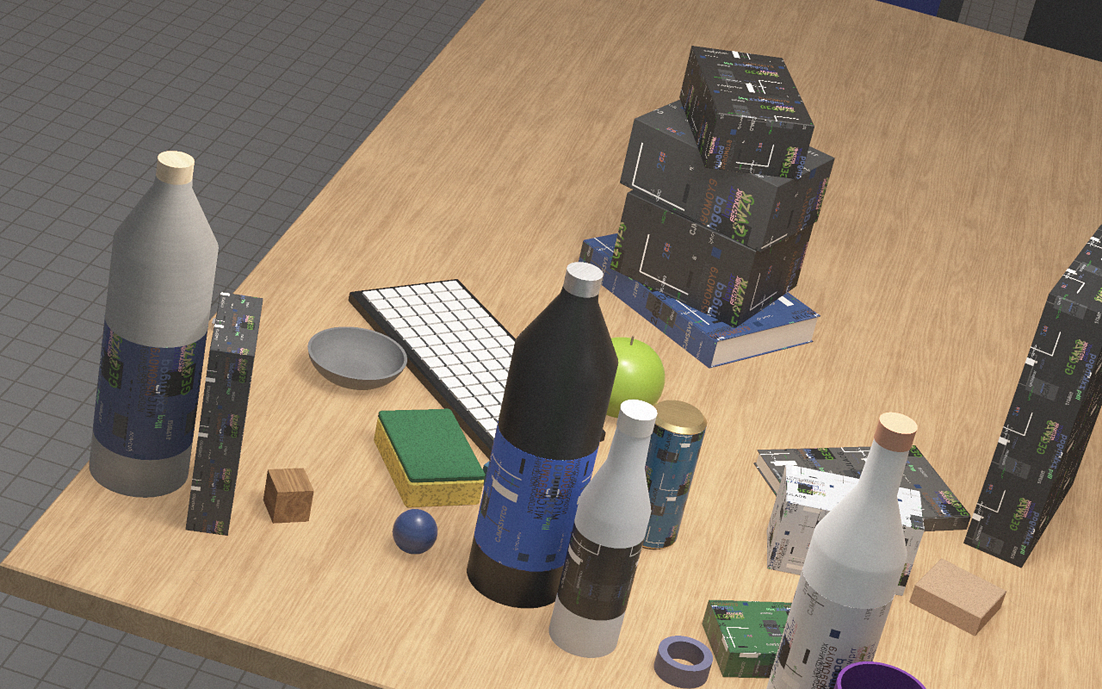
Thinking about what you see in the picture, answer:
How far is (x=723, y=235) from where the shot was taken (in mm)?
2379

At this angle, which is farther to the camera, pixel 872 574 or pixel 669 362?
pixel 669 362

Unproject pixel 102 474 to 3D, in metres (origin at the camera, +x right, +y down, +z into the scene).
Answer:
(-0.393, 0.114, 2.003)

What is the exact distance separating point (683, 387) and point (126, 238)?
677 millimetres

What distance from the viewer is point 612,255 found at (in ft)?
8.199

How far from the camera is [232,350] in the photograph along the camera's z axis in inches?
74.34

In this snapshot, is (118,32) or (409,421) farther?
(118,32)

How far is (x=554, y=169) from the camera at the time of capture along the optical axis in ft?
8.977

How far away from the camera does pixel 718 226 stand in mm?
2381

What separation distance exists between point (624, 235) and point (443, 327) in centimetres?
24.4

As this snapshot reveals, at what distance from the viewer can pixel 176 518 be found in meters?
1.989

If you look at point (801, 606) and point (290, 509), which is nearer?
point (801, 606)

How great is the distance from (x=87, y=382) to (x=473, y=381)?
45.86 inches

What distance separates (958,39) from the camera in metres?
3.381

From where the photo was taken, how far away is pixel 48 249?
3557 mm

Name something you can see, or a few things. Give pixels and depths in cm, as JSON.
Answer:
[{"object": "sponge", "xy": [429, 457], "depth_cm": 208.4}, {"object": "box", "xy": [745, 635], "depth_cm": 195.2}]

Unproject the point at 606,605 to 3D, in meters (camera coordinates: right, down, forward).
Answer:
(0.046, 0.217, 1.903)

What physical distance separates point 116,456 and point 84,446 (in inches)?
45.72
